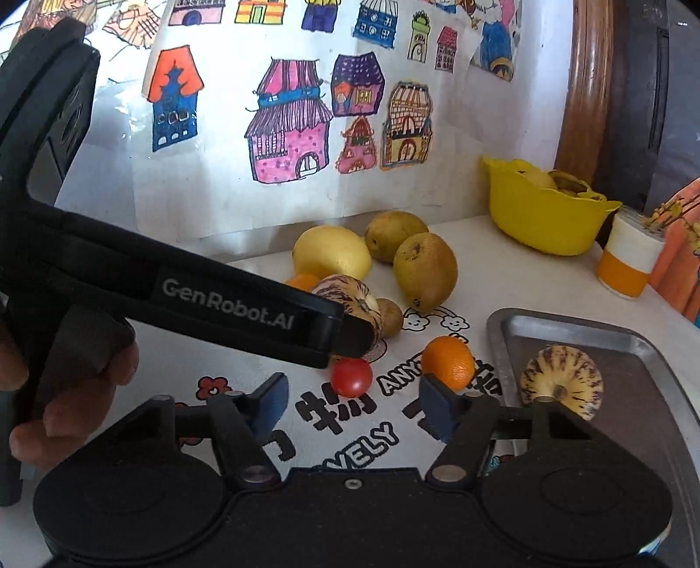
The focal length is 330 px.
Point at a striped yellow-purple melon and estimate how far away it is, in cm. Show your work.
Pixel: (341, 289)
Opposite edges: (325, 278), (382, 323)
Size in the image = sqrt((382 - 325)**2 + (323 - 278)**2) = 73 px
Real size ~ 4.4 cm
Depth = focal length * real size / size in the image = 330 * 4.4 / 73 = 19.9 cm
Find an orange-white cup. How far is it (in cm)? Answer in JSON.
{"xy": [633, 249], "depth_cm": 28.4}
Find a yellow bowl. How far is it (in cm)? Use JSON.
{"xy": [552, 221], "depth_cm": 33.7}
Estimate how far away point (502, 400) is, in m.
0.18
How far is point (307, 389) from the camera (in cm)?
18.2
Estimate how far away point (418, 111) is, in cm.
30.9
